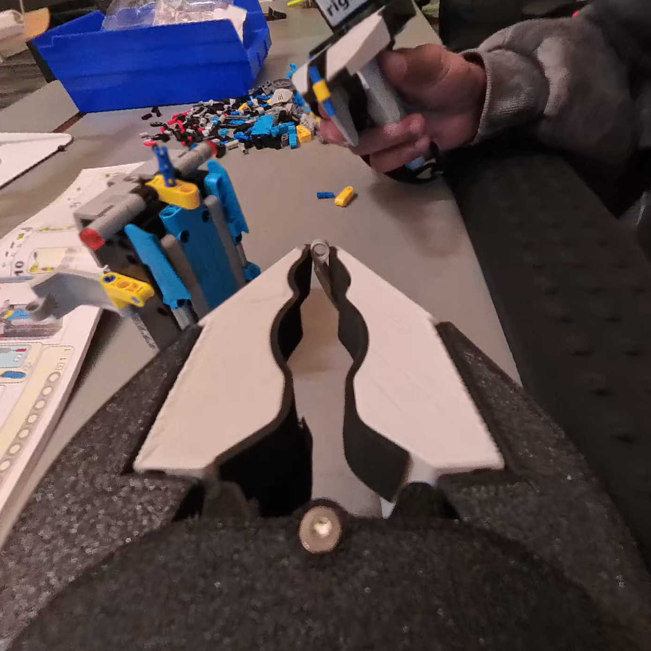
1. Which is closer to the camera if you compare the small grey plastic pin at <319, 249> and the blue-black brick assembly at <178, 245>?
The small grey plastic pin
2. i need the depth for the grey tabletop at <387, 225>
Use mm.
About 303 millimeters
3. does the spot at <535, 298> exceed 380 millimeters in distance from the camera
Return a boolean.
False
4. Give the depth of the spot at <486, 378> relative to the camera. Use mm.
About 81 millimeters
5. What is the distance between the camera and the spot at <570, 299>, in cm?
About 21.2 centimeters
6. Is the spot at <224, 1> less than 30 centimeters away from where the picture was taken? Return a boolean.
False
